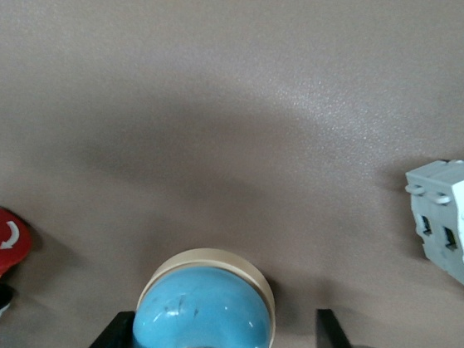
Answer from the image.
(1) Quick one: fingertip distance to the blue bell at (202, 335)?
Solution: 4.8 cm.
